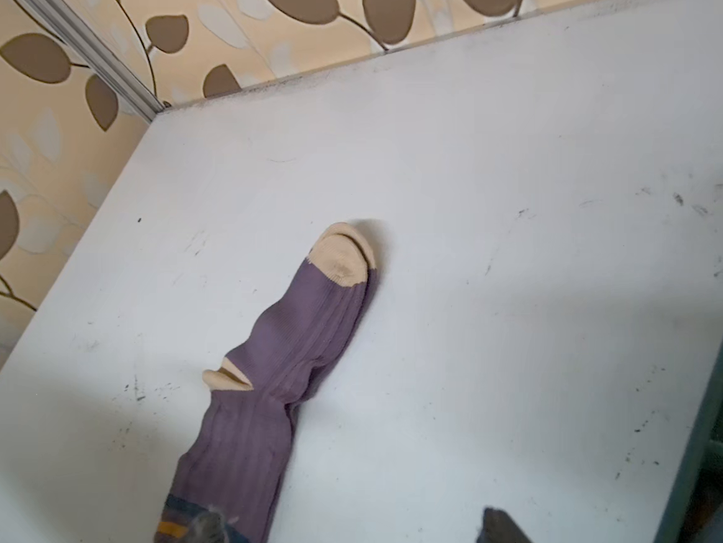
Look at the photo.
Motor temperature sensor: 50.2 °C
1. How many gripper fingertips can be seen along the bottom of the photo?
Two gripper fingertips can be seen.
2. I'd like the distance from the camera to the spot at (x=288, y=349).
0.355 metres
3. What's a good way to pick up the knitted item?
Pinch the fabric gently and lift.
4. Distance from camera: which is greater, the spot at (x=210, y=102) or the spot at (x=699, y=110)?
the spot at (x=210, y=102)
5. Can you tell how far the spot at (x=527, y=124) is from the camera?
0.370 metres
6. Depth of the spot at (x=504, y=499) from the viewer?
0.238 metres
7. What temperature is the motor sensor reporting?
50.2 °C
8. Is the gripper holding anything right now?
No, nothing is clasped between its fingertips.
